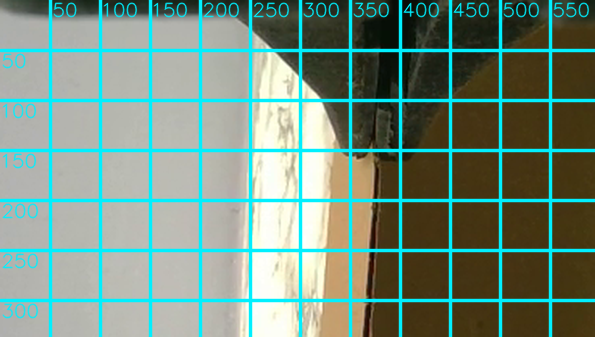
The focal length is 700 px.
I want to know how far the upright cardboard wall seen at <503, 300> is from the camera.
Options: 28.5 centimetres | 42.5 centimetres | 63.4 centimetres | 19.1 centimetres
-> 19.1 centimetres
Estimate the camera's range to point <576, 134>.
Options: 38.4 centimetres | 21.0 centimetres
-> 21.0 centimetres
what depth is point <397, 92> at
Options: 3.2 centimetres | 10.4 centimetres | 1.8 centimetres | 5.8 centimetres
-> 10.4 centimetres
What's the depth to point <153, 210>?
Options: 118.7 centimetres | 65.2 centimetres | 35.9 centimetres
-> 65.2 centimetres
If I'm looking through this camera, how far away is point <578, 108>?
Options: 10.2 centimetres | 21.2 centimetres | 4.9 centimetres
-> 21.2 centimetres
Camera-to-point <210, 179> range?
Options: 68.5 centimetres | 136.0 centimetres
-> 68.5 centimetres
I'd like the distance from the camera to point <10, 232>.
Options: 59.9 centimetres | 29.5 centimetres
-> 59.9 centimetres
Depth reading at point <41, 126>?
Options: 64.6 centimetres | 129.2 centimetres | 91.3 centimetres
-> 64.6 centimetres
